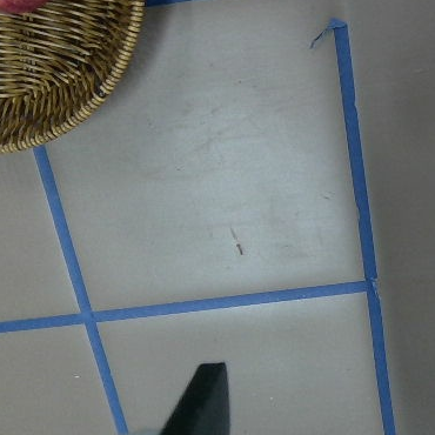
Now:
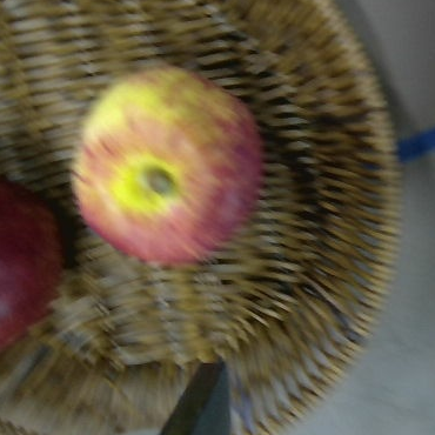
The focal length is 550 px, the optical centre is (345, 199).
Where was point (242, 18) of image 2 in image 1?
out of view
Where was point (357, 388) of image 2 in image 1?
[117, 151]
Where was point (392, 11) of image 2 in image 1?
out of view
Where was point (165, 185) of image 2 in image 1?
out of view
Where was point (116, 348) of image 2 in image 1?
out of view
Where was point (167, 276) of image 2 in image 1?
out of view
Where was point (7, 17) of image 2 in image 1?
out of view
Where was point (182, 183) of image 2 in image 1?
out of view
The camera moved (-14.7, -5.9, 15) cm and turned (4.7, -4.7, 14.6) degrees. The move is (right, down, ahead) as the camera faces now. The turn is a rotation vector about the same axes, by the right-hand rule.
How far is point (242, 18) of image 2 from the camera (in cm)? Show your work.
Match in image 1: out of view, so can't triangulate
Estimated depth: about 23.4 cm
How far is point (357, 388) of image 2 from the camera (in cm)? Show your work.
Match in image 1: (117, 151)
Lens distortion: small
Corrected for the turn = (117, 151) rotated by (-4.7, 4.7, -14.6) degrees = (169, 248)
Shift in x = 169 - 357 = -188 px
Pixels from centre = 169 - 345 = -176 px
Depth = (focal length * move right - pixels from centre * move ahead) / shift = (550 * (-14.7) - (-176) * 15) / (-188) = (-8085 - (-2640)) / (-188) = -5445 / (-188) = 29.0 cm
